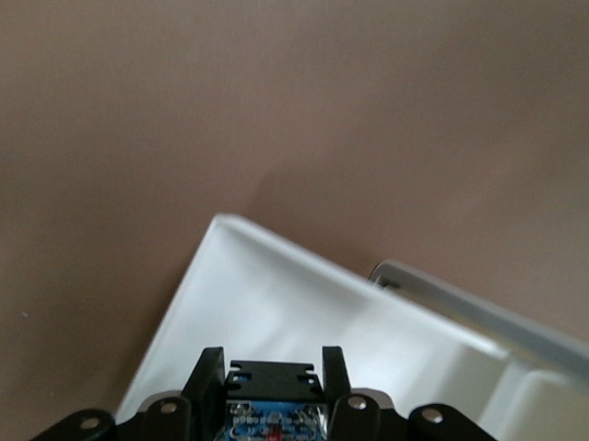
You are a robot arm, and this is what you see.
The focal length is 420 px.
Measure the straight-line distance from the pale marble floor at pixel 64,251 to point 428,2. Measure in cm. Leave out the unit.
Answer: Not visible
How far off is point 467,408 from whoever took this picture? Measure in cm. Leave out the unit.
Answer: 30.6
Between point 464,250 and the white drawer floor at pixel 277,312, how far is it? Measure in cm. Leave out the unit.
Answer: 16.6
